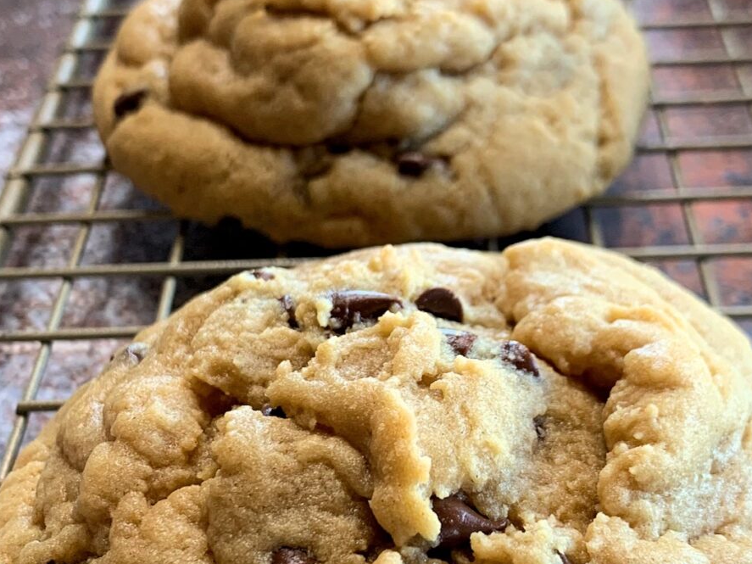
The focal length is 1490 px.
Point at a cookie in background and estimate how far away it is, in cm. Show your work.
Position in the image: (375, 73)
Edge pixels: (97, 84), (644, 64)
Size in the image = √((644 - 97)² + (84 - 64)²) = 547 px
True size ≈ 8.9 cm
Distance = focal length · true size / size in the image = 1490 · 8.9 / 547 = 24.2 cm
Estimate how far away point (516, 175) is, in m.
0.237
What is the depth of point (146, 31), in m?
0.263
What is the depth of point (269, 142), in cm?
24.0
